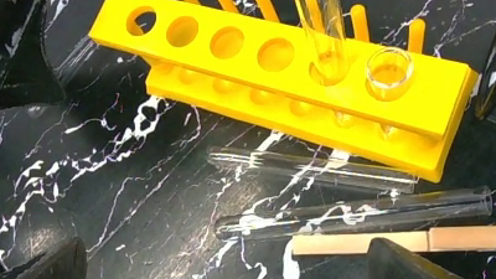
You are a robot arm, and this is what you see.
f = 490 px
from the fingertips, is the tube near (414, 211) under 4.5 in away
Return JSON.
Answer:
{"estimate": false}
